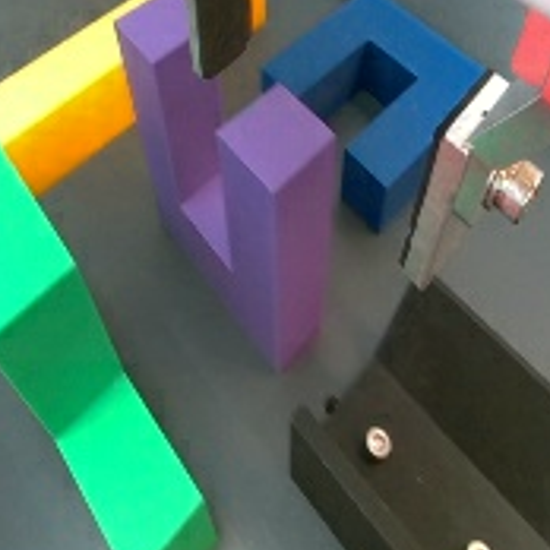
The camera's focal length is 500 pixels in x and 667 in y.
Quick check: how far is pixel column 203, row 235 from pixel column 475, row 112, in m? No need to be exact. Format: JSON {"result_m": 0.15}
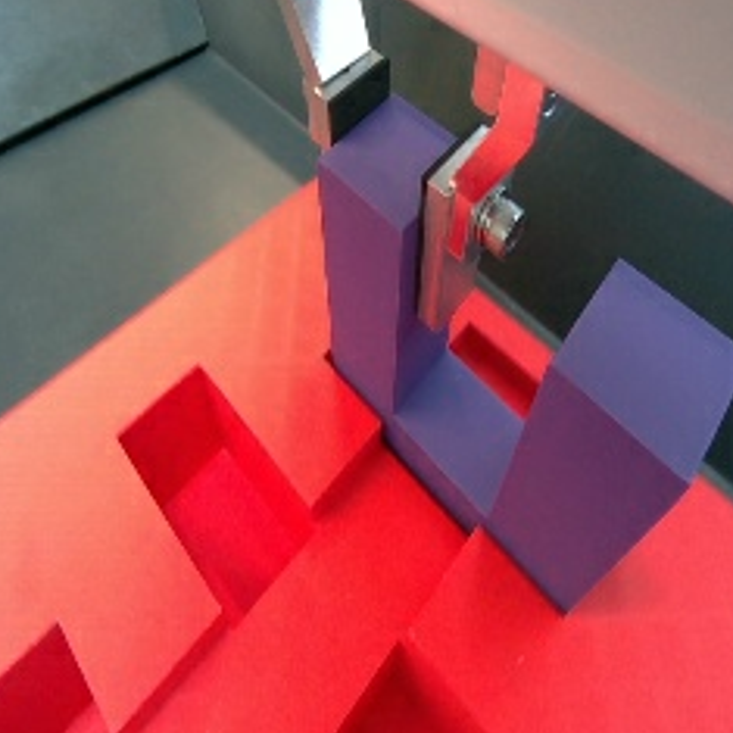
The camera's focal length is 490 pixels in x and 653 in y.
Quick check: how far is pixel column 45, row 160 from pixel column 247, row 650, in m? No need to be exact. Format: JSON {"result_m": 0.30}
